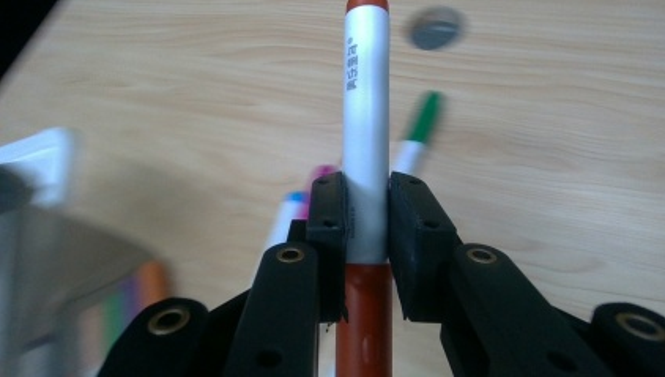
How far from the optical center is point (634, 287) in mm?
193

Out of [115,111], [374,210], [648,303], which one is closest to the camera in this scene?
[374,210]

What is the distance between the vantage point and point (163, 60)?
391 mm

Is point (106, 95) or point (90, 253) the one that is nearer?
point (90, 253)

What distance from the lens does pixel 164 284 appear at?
27.3 cm

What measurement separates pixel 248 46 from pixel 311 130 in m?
0.136

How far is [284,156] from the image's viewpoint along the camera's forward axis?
11.58 inches

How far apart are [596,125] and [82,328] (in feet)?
1.402

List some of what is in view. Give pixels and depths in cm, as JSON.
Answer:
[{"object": "marker", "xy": [366, 117], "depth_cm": 10.3}]

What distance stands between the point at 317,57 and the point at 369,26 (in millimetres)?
227

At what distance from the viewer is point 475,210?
0.233 m

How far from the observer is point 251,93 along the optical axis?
13.06 inches

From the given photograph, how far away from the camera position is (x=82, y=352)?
28.0 centimetres

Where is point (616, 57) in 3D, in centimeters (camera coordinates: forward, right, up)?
(24.2, 20.3, 9.3)

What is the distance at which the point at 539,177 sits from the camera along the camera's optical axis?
0.229 m

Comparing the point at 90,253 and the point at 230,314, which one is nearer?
the point at 230,314

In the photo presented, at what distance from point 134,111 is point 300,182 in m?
0.226

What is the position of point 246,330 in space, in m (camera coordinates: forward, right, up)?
(0.054, -0.013, -0.022)
